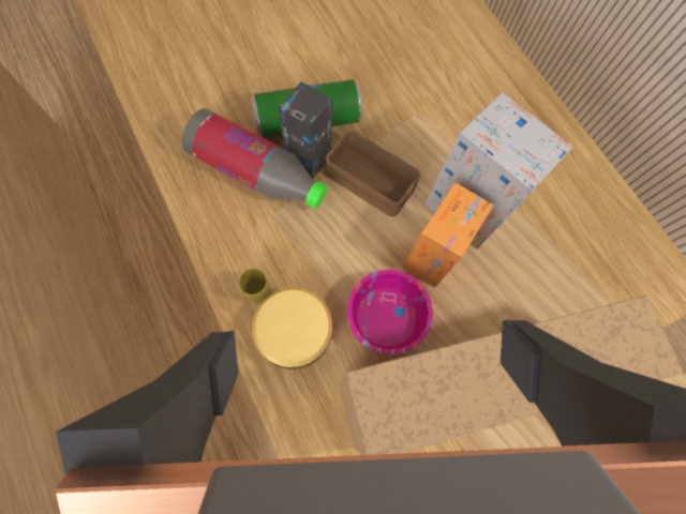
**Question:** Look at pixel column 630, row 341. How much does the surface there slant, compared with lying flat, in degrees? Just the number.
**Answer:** 0

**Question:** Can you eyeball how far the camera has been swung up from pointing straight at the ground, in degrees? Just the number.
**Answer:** 19

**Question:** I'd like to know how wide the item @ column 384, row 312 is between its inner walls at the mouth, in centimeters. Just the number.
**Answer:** 8

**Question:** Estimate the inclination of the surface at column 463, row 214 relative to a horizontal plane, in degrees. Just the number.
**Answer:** 0

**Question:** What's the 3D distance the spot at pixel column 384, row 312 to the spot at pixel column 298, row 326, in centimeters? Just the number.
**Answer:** 10

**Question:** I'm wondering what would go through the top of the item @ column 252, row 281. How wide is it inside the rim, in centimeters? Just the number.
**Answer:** 3

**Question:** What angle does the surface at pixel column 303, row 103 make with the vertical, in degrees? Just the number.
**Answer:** 90

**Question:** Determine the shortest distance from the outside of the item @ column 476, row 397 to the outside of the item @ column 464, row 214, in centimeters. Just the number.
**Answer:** 8

